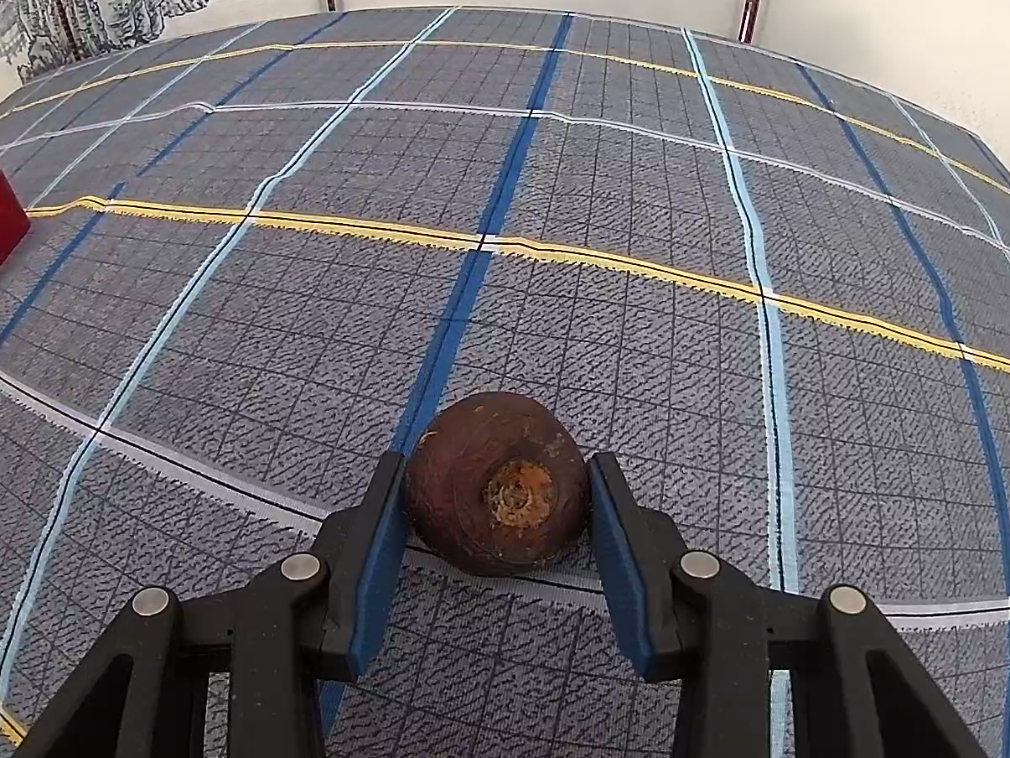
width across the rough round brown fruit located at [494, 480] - 3.9 centimetres.
